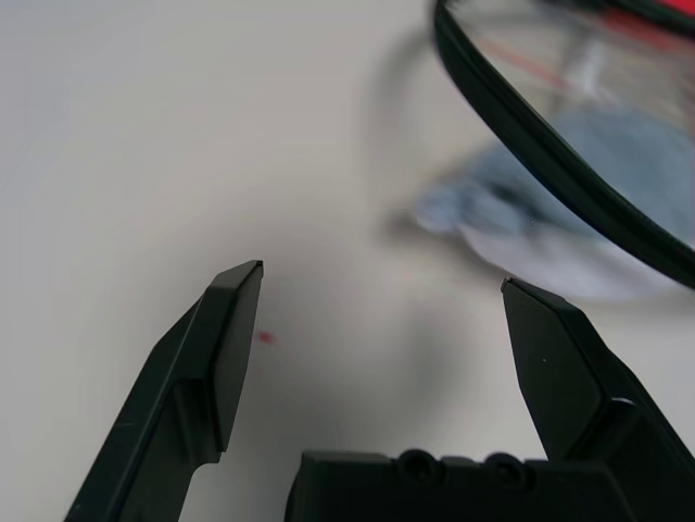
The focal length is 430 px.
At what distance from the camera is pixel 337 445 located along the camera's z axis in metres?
0.172

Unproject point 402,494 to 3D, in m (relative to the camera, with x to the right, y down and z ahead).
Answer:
(0.007, 0.031, 0.057)

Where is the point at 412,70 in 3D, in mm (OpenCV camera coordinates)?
(33, -97, 215)

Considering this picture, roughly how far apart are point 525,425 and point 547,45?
191 millimetres

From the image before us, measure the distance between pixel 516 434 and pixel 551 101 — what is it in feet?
0.523

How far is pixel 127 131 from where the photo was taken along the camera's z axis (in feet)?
0.680

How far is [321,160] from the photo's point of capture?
20.2 centimetres

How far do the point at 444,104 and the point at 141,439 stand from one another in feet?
0.639

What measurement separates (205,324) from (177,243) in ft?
0.367

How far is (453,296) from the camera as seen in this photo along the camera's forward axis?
0.188 metres

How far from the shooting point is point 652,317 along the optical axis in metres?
0.190

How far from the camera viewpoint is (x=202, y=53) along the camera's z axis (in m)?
0.220

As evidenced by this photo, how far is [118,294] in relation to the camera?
18.2cm

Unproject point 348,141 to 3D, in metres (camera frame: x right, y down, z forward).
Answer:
(0.000, -0.058, 0.205)

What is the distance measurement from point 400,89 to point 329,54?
4.1cm

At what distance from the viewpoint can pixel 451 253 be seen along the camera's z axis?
191 mm

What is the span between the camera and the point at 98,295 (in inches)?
7.14

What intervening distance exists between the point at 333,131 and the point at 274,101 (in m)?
0.034
